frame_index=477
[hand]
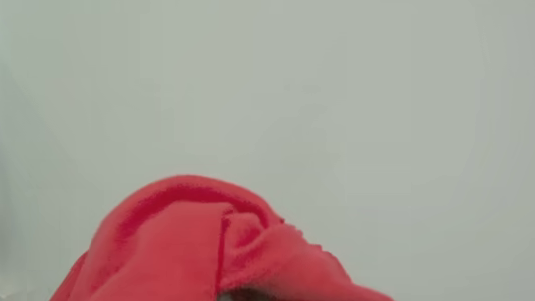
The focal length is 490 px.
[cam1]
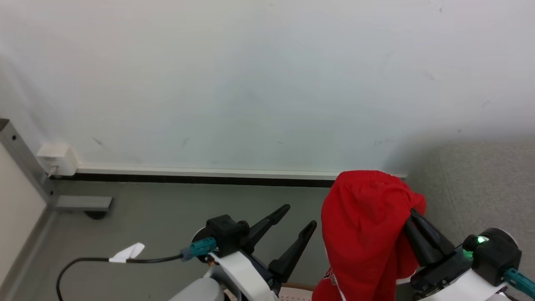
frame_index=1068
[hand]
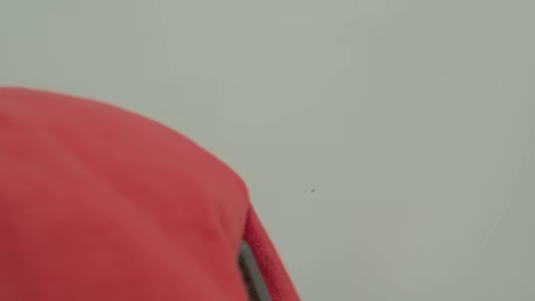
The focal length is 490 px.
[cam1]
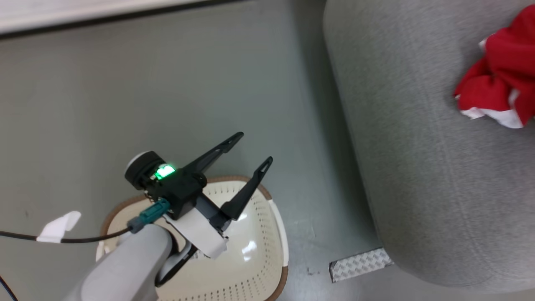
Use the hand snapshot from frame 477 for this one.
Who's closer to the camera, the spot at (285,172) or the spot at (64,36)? The spot at (285,172)
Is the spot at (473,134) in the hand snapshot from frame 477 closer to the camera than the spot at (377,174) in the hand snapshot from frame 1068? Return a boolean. True
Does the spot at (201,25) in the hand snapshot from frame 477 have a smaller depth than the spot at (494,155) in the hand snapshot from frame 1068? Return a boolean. True
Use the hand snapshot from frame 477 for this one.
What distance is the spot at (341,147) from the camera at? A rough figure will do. 59cm
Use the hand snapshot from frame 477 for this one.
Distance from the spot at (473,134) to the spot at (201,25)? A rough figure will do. 36cm
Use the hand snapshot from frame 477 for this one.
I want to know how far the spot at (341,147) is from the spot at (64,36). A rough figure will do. 48cm
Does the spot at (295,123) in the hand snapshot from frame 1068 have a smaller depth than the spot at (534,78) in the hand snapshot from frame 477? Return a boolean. False
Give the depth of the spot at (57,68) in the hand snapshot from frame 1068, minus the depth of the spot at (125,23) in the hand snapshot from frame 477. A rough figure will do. -27cm
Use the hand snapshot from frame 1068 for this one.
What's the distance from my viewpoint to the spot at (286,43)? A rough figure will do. 56cm
